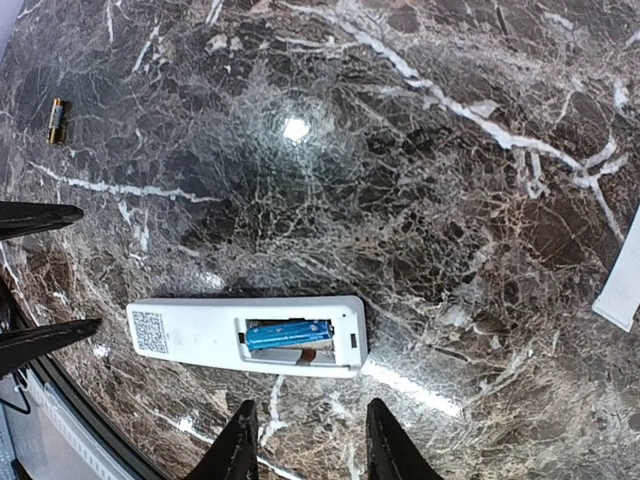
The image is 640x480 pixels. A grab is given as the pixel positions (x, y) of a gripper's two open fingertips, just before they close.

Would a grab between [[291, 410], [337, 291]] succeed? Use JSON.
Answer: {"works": false, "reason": "off_balance"}

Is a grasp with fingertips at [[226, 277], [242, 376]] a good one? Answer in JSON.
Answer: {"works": true}

